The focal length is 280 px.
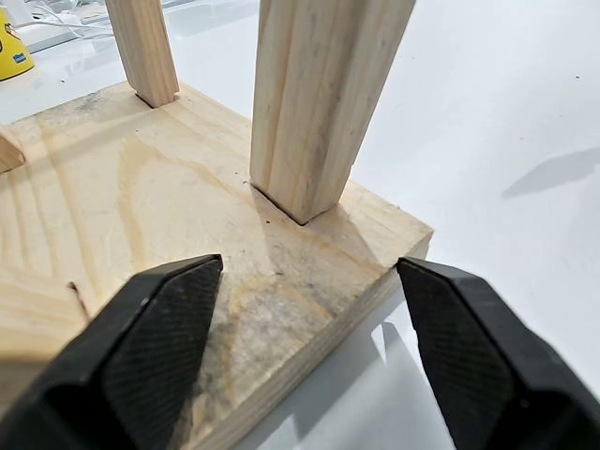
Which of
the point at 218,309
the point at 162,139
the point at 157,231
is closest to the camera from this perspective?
the point at 218,309

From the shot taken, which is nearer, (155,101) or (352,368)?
(352,368)

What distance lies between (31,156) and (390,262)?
0.20m

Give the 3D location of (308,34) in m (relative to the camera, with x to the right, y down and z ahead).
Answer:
(0.001, -0.054, 0.073)

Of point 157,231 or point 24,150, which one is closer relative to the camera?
point 157,231

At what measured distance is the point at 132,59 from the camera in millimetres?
170

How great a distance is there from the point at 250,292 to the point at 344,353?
0.04 metres

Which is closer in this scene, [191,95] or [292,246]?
[292,246]

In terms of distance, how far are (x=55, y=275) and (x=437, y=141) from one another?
207mm

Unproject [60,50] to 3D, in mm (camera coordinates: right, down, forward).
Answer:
(-331, -262, 376)

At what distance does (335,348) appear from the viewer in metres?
0.10

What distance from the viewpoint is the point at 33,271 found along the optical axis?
10.3cm

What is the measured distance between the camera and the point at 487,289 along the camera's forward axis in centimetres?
6.5

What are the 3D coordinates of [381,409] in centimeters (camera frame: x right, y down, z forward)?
(2.4, 5.3, 9.2)

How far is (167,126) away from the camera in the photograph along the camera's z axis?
0.17 meters

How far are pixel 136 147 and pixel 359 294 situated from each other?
0.469 feet

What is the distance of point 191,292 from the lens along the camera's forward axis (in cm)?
8.0

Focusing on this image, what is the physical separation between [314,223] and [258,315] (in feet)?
0.14

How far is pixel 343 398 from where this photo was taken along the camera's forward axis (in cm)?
9.5

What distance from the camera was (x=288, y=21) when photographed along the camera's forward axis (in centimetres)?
7.6

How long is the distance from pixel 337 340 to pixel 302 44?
9.0 centimetres

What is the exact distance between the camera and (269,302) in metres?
0.09

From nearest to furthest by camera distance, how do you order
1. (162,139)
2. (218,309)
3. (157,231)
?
(218,309) → (157,231) → (162,139)
